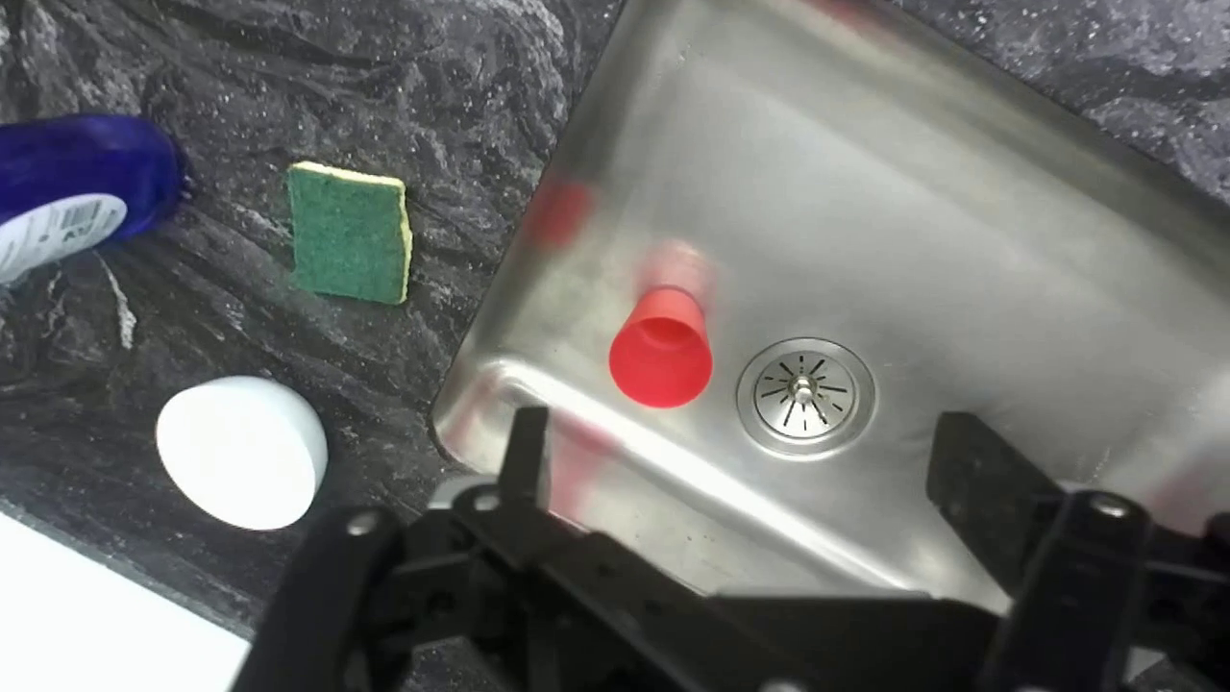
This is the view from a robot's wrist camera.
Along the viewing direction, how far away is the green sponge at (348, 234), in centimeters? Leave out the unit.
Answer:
43.4
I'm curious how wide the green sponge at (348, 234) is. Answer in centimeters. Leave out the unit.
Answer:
7.6
